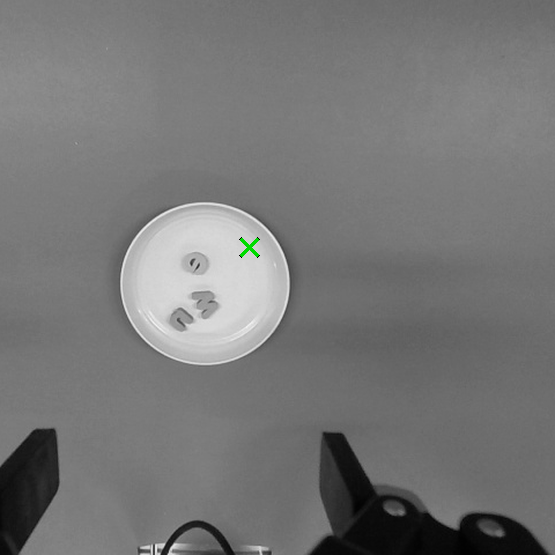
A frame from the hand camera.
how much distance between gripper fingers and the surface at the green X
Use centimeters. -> ~38.1 cm
